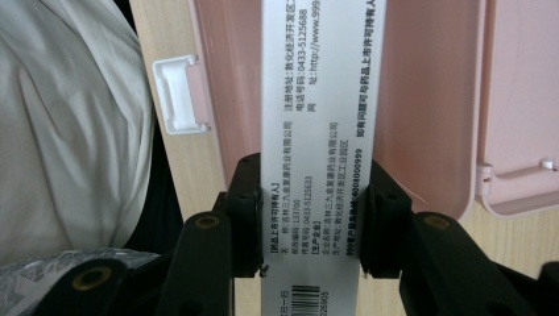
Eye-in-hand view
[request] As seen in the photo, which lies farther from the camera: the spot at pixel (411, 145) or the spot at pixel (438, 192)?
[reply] the spot at pixel (411, 145)
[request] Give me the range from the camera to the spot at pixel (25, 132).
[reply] 237 millimeters
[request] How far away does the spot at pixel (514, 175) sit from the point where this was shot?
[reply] 212 millimeters
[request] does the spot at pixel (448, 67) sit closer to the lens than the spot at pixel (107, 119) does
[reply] yes
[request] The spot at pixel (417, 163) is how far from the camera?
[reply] 232 millimeters
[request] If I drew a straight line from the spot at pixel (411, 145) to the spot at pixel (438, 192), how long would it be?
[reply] 51 millimeters
